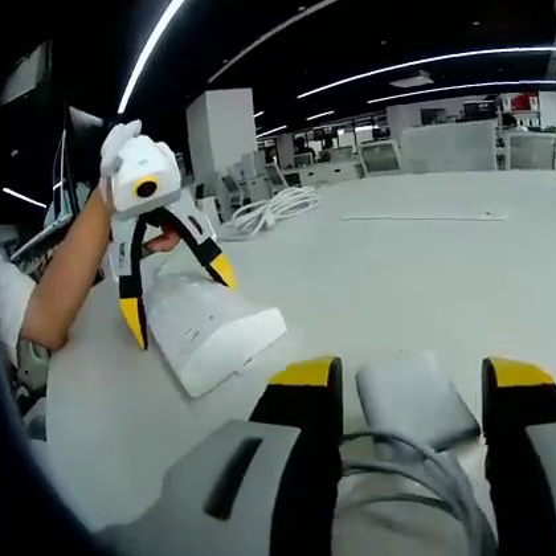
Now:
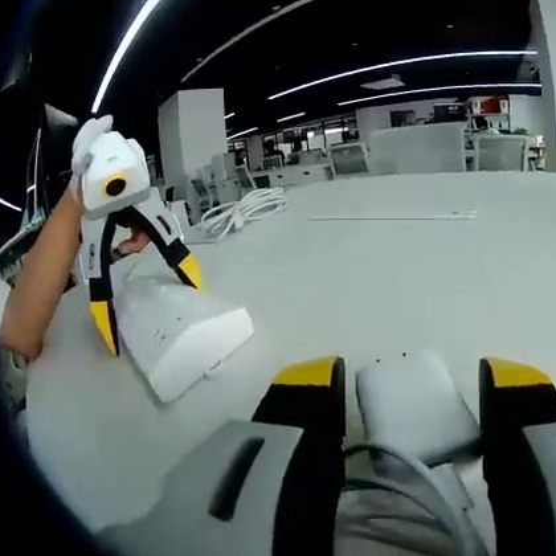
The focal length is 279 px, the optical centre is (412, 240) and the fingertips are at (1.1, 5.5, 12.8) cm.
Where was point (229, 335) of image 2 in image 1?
[261, 333]
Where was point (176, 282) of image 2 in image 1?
[208, 280]
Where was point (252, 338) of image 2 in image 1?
[284, 336]
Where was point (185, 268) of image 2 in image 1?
[217, 266]
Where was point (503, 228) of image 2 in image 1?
[532, 230]
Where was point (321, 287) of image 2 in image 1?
[351, 288]
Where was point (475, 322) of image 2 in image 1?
[494, 323]
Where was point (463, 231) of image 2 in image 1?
[489, 232]
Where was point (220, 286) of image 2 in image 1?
[251, 284]
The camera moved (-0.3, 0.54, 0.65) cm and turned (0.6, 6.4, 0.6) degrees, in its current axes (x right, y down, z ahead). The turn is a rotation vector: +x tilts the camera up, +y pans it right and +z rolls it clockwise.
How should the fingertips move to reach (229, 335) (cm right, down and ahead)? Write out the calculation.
In image 1: (261, 333)
Lens distortion: too large to triangulate
Estimated depth ≈ 14.7 cm
Right of the camera ≈ -12.0 cm
Down from the camera ≈ 6.3 cm
Offset = (right, down, depth) - fingertips = (-12.0, 6.3, 14.7) - (1.1, 5.5, 12.8) = (-13.1, 0.8, 1.9) cm
Would the fingertips close on that exact spot? no
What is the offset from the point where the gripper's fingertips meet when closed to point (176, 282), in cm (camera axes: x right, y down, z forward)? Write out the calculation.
In image 1: (208, 280)
Lens distortion: too large to triangulate
Estimated depth ≈ 19.9 cm
Right of the camera ≈ -23.1 cm
Down from the camera ≈ 4.2 cm
Offset = (right, down, depth) - fingertips = (-23.1, 4.2, 19.9) - (1.1, 5.5, 12.8) = (-24.2, -1.3, 7.1) cm
Would the fingertips close on that exact spot? no
